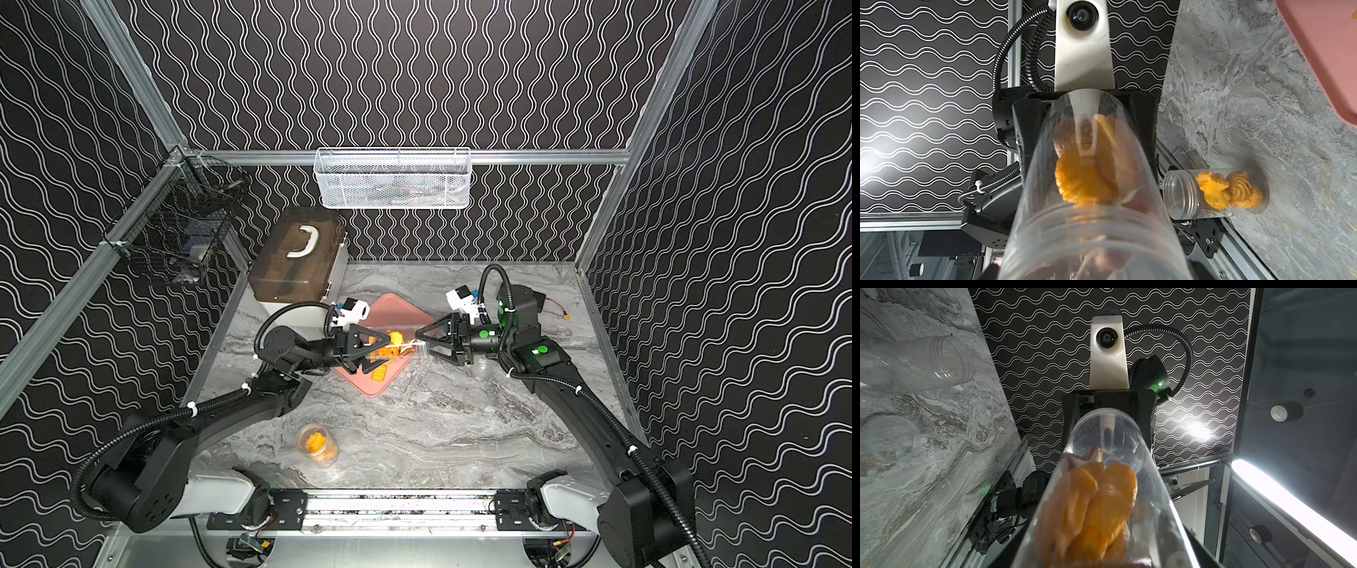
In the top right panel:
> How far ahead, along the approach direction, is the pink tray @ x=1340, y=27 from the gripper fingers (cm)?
Around 24.6 centimetres forward.
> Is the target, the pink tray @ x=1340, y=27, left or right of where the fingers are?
Right for the pink tray @ x=1340, y=27.
